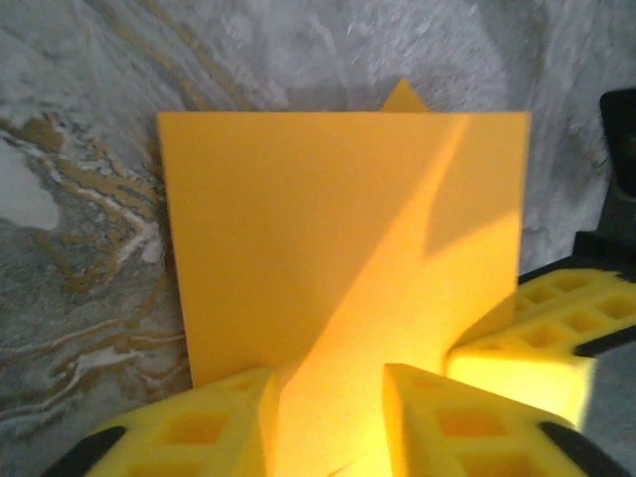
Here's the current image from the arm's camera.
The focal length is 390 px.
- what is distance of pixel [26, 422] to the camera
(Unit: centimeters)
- Approx. 6.7 cm
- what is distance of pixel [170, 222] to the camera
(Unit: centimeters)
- Approx. 7.7 cm
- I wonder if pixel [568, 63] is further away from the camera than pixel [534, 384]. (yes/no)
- Yes
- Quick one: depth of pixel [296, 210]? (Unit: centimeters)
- Approx. 8.7 cm
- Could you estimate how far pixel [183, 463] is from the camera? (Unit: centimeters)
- Approx. 5.9 cm
